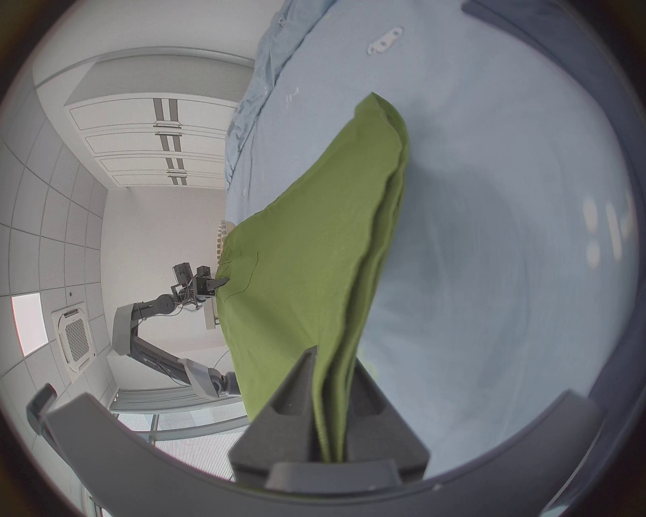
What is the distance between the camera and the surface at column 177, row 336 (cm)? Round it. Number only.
261
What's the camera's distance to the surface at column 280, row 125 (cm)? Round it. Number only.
32
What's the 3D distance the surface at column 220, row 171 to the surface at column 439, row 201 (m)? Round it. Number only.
2.32
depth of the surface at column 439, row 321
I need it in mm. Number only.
96
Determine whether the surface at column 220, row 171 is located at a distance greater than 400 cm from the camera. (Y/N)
N
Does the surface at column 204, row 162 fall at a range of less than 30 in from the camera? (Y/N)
N
